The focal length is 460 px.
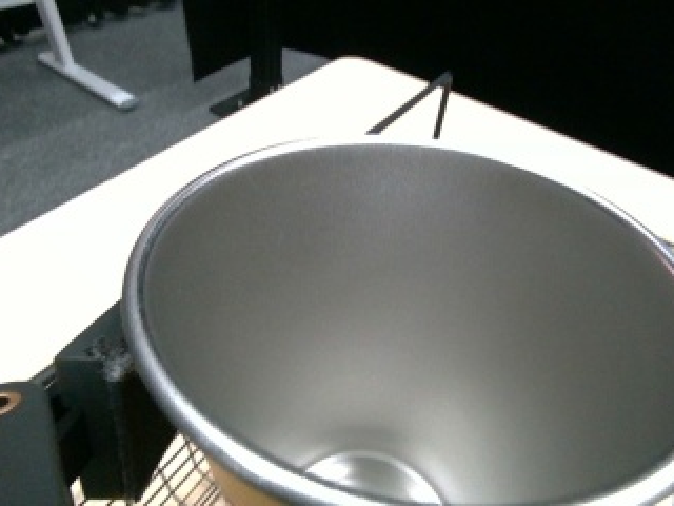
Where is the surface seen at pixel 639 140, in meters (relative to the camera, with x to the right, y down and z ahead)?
(0.403, -0.150, 0.588)

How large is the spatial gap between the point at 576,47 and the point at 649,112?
0.422 feet

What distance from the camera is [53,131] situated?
1493 millimetres

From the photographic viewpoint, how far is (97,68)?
1.805m

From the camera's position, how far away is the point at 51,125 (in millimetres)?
1517

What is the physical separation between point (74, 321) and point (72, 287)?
0.025 meters

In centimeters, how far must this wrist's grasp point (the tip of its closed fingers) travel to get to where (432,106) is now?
37.4

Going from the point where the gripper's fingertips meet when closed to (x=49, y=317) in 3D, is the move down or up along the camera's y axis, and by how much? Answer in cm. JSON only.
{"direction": "down", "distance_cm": 2.7}

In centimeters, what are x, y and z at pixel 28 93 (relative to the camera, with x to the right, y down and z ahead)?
(-107.8, -55.7, 163.6)

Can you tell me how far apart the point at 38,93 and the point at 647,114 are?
184.2cm

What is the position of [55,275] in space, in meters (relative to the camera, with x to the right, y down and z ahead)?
(-0.162, 0.013, 0.270)

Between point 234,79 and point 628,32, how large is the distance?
1.569 m

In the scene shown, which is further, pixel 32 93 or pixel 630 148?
pixel 32 93

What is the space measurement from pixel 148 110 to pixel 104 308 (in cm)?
155.9

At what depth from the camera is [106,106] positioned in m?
1.622

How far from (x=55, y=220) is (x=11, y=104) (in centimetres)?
164.5

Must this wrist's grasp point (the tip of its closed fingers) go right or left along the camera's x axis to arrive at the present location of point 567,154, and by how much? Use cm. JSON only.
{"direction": "right", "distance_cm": 19.7}

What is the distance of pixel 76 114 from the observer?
61.92 inches

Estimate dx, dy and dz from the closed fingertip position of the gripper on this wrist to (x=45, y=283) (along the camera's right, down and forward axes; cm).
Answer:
(-18.0, 1.0, 15.3)

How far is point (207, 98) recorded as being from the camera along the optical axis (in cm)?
172.1

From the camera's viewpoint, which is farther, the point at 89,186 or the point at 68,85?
the point at 68,85

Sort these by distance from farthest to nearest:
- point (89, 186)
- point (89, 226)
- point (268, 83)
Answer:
point (268, 83) → point (89, 186) → point (89, 226)

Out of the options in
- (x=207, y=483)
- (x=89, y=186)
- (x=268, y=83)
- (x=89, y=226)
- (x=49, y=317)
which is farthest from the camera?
(x=268, y=83)

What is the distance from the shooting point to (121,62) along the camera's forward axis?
185.9cm

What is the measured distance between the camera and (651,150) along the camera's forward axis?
58.2 centimetres

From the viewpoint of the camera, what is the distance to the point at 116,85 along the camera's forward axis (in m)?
1.727

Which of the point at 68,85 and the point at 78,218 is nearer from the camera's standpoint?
the point at 78,218
